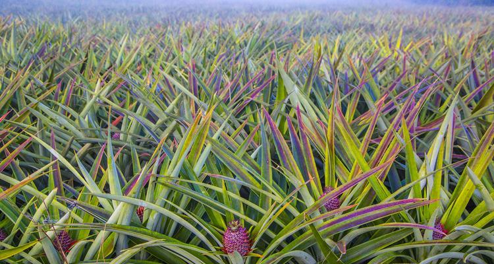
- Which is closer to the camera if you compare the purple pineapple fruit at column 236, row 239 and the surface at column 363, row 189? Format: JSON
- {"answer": "purple pineapple fruit at column 236, row 239"}
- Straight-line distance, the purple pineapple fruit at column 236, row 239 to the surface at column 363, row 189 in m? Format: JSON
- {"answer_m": 0.56}
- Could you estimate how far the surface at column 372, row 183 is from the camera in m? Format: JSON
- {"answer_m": 1.85}
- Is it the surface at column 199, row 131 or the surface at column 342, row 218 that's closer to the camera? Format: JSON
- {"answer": "surface at column 342, row 218"}
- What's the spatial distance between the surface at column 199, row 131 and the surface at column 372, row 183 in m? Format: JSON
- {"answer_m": 0.67}
